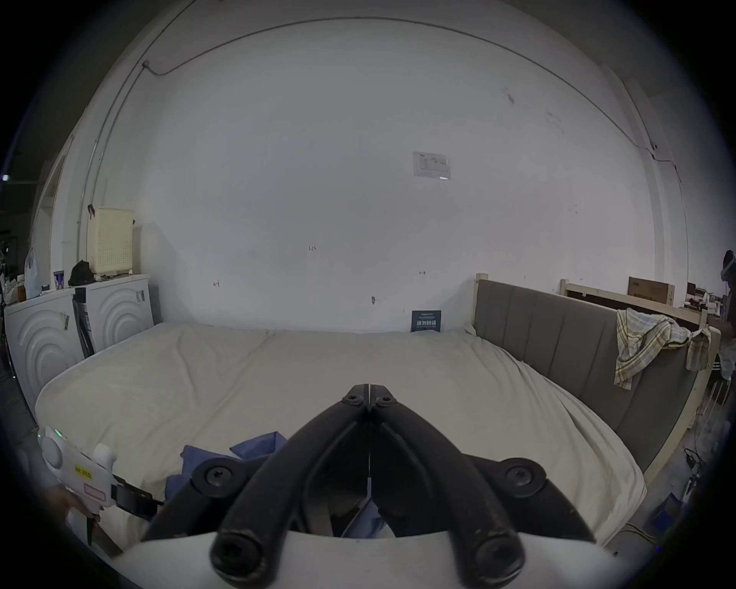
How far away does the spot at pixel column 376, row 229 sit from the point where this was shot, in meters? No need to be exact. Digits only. 1.15
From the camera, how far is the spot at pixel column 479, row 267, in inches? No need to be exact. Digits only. 47
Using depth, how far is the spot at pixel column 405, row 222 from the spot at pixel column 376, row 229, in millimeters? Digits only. 169
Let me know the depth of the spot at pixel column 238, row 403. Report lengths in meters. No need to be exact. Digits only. 0.49
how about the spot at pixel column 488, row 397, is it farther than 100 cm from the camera no
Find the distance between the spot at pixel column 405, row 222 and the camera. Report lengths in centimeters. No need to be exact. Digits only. 114
